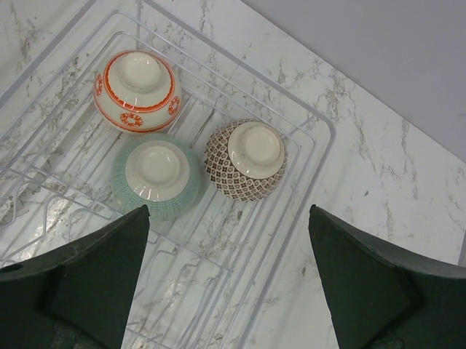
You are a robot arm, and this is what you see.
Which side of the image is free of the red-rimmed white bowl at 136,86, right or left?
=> right
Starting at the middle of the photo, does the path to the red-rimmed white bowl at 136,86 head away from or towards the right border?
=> away from
